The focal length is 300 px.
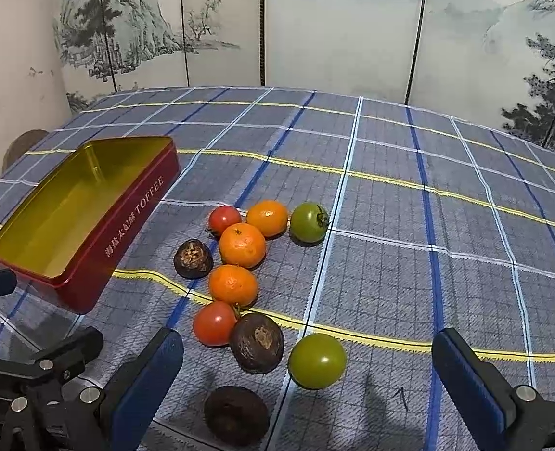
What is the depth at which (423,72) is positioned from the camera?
755 mm

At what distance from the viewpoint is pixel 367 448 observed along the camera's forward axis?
0.462 feet

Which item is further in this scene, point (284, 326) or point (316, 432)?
point (284, 326)

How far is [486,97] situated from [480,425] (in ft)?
3.160

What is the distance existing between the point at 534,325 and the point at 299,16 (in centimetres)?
96.5

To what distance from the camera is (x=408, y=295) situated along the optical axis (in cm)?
22.7

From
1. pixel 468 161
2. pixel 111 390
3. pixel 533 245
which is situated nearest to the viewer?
pixel 111 390

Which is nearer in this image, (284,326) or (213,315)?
(213,315)

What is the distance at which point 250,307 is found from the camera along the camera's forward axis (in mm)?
225

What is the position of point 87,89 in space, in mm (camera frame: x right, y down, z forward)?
(-1141, -814, 1360)

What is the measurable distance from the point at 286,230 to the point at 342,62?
781 mm

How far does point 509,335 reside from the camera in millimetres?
185

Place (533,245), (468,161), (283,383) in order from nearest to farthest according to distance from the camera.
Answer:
(283,383), (533,245), (468,161)

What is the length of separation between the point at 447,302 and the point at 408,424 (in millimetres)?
110

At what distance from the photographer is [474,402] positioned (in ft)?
0.197

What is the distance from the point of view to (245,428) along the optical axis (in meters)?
0.139

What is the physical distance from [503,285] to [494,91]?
0.768 meters

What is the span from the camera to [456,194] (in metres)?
0.330

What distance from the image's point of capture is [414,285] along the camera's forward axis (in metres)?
0.233

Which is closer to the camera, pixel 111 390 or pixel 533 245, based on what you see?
pixel 111 390

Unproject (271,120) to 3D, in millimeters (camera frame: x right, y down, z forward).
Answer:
(-12, -183, 491)

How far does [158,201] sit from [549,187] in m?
0.628

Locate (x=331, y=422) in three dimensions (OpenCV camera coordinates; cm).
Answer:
(3.2, 12.6, 15.7)
